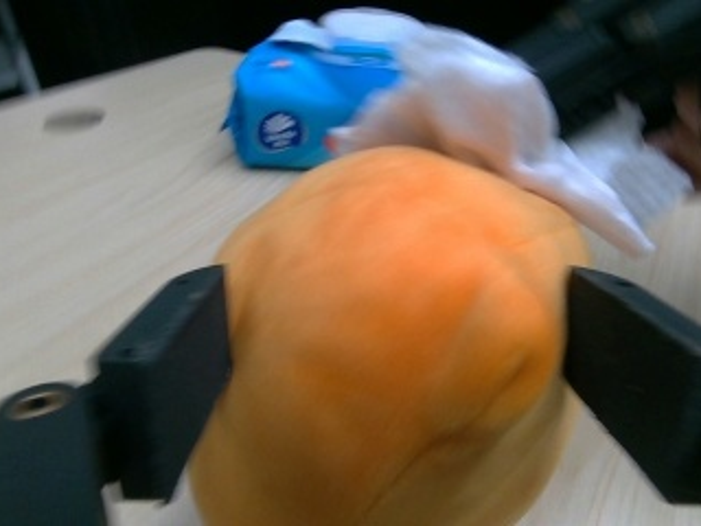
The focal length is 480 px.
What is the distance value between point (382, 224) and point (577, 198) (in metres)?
0.07

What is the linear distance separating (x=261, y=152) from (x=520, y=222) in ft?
0.89

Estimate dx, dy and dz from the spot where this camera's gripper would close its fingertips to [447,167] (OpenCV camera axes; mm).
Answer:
(13, -31, 1)

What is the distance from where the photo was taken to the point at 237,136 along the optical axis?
34.2 centimetres

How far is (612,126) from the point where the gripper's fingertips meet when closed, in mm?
82

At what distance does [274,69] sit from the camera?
32.6 cm

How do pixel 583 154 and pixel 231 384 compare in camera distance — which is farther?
pixel 583 154

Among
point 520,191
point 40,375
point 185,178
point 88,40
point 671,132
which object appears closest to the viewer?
point 520,191

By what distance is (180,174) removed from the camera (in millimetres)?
348

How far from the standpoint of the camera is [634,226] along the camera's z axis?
124 mm

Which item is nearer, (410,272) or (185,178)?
(410,272)

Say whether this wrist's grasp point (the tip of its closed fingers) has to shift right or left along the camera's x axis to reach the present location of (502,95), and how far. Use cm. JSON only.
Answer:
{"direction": "right", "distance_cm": 2.6}

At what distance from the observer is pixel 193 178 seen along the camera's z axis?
343 millimetres

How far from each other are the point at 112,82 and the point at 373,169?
51.5 cm

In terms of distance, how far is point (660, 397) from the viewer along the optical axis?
0.07 meters

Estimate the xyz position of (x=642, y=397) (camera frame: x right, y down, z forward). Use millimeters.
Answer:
(46, 21, 75)

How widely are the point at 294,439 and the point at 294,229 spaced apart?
3.9 centimetres

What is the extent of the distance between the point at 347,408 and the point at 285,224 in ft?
0.13

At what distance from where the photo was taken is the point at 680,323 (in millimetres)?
72

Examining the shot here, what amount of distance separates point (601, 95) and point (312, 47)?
0.26m

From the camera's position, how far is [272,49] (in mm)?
339

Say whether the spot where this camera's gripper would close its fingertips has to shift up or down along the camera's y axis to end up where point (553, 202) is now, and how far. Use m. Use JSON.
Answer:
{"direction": "up", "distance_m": 0.023}

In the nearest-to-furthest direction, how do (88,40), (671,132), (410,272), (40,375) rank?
(410,272), (671,132), (40,375), (88,40)

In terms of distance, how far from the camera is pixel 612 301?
82mm

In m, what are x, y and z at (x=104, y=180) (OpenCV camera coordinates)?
(-0.175, -0.058, 0.338)

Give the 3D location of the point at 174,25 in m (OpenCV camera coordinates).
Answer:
(-0.508, -0.685, 1.365)

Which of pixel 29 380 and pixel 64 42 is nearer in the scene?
pixel 29 380
